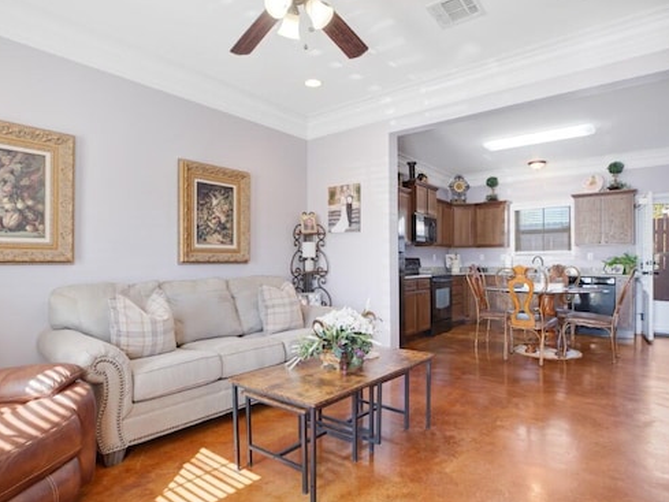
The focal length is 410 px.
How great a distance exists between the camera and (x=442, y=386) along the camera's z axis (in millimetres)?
3795

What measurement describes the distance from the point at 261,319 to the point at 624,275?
5602mm

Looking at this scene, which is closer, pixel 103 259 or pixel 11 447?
pixel 11 447

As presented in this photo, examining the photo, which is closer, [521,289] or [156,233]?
[156,233]

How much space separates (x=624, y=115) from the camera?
16.2 ft

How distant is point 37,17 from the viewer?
9.21 feet

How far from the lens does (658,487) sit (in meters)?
2.13

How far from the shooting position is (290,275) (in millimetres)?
4892

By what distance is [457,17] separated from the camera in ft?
9.88

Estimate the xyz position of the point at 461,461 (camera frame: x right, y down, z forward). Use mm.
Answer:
(732, 1220, 2372)

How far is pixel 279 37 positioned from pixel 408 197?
11.4 feet

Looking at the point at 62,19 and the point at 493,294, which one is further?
the point at 493,294

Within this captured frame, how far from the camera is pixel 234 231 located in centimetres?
425

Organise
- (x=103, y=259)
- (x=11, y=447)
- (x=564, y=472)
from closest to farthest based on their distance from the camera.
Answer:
(x=11, y=447) → (x=564, y=472) → (x=103, y=259)

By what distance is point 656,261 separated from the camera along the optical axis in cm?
651

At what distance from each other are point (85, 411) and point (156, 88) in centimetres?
281

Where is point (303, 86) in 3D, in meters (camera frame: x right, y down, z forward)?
(-0.32, -1.64, 4.14)

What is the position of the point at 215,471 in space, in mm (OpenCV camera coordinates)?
(-668, 1232, 2227)

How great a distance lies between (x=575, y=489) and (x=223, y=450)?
6.41ft

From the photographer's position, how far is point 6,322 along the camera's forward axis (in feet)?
8.79

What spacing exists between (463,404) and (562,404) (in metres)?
0.80

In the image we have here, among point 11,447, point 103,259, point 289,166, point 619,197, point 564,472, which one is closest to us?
point 11,447

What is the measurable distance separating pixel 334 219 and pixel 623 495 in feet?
11.6
